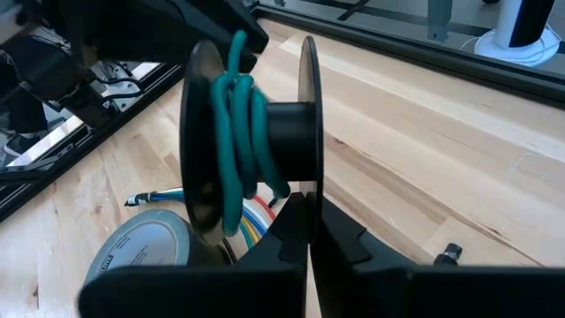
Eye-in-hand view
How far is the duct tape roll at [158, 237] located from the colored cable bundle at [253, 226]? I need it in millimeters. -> 94 mm
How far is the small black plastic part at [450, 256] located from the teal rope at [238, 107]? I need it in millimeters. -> 204 mm
